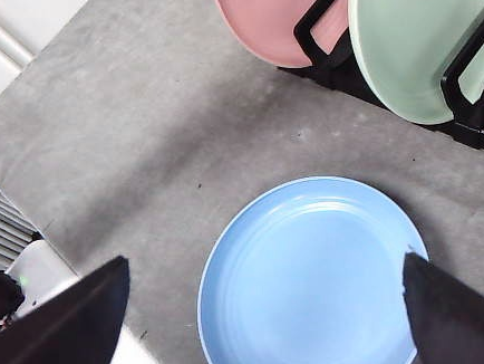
1. Going 10 cm along the direction the fingers point: short of the blue plate near <311, 293> still?
Yes
2. which way to nudge the arm for the blue plate near <311, 293>, left or right
Tell me briefly.
Confirmed: right.
